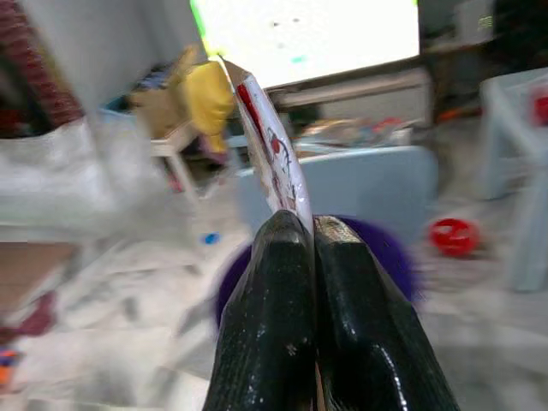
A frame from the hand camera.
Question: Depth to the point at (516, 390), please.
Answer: 80.9 centimeters.

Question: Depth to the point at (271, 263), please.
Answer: 6.5 centimeters.

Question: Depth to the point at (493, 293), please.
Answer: 99.1 centimeters.

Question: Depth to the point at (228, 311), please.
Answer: 6.5 centimeters.

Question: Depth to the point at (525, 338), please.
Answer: 87.7 centimeters.

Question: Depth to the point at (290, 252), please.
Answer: 6.7 centimeters.

